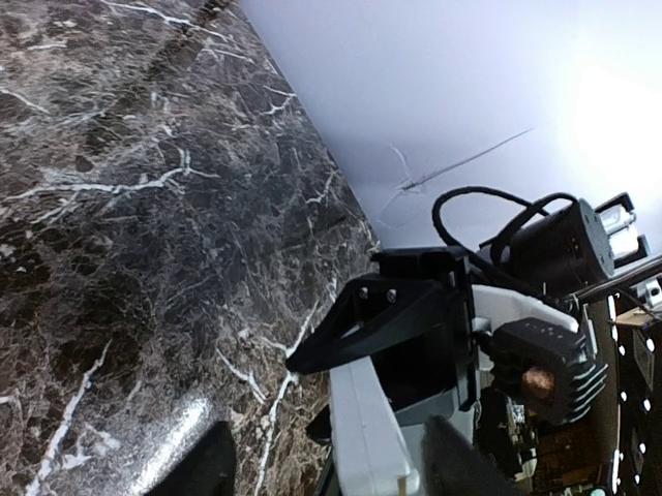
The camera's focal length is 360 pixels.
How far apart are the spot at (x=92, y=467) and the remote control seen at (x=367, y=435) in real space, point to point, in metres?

It's about 0.184 m.

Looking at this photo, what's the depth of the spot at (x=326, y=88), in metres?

0.693 m from the camera.

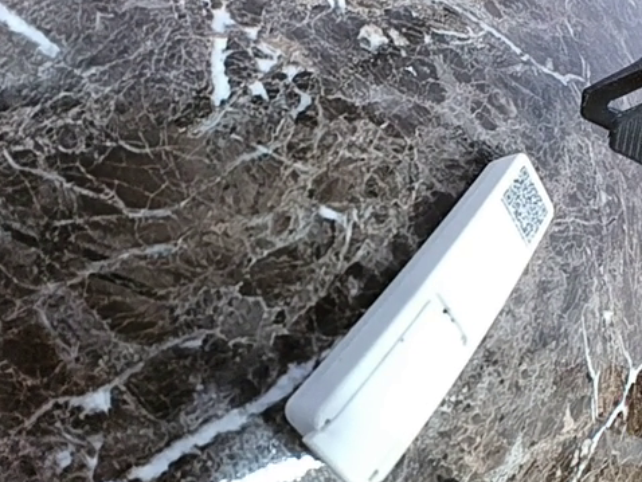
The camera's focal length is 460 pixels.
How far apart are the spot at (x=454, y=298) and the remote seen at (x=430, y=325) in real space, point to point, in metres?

It's about 0.015 m.

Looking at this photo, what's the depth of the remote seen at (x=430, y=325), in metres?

0.144 m from the camera.

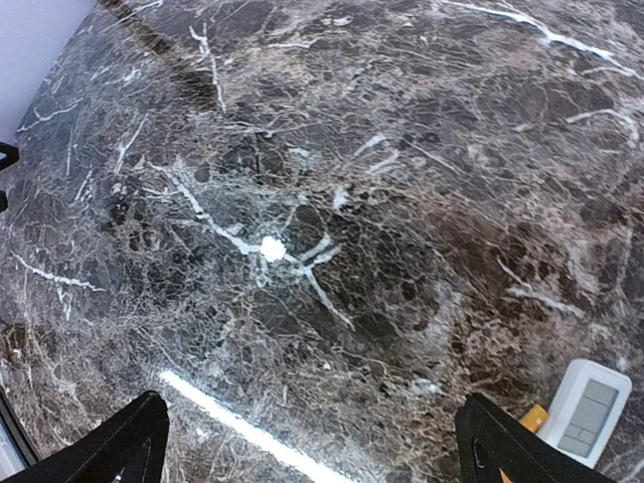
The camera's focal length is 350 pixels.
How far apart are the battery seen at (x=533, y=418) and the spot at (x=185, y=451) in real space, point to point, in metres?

It's about 0.222 m.

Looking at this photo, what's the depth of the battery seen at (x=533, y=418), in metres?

0.135 m from the camera.

